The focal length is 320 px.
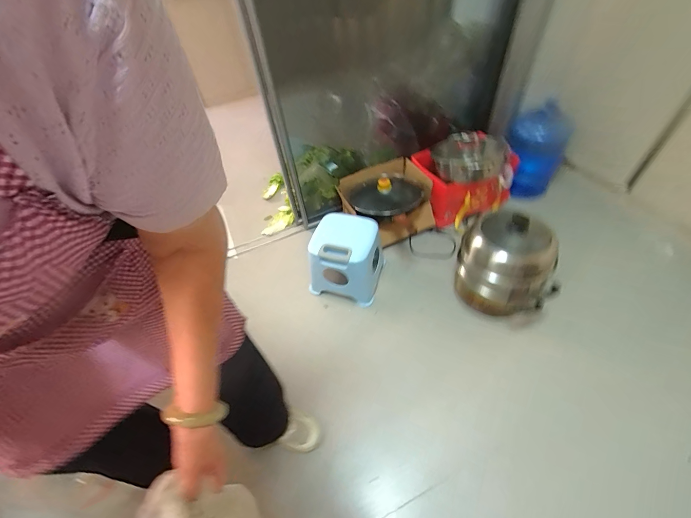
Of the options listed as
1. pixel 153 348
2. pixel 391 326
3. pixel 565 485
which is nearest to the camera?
pixel 153 348

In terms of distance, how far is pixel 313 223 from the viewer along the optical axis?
1.479m

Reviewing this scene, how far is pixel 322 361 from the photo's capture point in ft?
3.731

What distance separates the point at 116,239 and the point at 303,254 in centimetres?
101.4

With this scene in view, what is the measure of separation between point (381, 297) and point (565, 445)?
0.709 metres

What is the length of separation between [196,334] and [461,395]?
0.913m

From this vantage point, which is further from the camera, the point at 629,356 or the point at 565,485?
the point at 629,356

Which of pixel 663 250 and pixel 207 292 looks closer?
pixel 207 292

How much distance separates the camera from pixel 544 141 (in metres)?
1.362

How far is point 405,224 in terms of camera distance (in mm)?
1238

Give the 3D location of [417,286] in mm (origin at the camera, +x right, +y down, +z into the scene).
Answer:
(292, 112, 1293)

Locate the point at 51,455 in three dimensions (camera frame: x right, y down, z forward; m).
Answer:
(-0.425, 0.284, 0.459)

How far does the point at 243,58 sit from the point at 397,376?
1730mm

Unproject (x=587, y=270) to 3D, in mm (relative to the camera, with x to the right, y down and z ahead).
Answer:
(1278, 58, 1681)

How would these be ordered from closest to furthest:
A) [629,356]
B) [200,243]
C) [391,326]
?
[200,243] → [391,326] → [629,356]

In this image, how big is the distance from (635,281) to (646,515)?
1156mm

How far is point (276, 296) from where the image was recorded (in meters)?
1.296

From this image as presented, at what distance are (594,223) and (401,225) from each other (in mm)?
1042

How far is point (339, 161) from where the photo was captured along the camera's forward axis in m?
1.662

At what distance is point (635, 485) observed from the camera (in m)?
0.791

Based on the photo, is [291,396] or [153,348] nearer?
[153,348]

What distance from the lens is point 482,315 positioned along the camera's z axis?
1180mm

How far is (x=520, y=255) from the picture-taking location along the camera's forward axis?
95.6 cm
